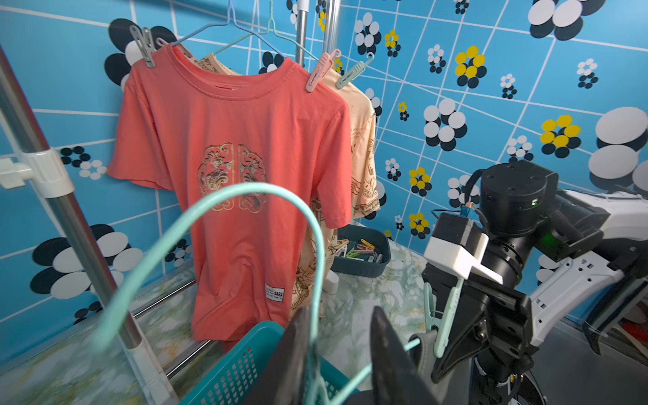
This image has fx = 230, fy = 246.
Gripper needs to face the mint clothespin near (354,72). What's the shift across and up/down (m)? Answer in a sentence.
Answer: In the wrist camera view, aligning the jaws with the mint clothespin near (354,72) takes a move of 0.035 m to the right and 0.081 m up.
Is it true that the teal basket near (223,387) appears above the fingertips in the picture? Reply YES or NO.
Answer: NO.
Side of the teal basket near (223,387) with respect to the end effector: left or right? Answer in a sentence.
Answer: To reach the teal basket, the hand has to go left.
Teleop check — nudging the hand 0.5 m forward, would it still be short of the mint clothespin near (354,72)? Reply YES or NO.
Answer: NO.
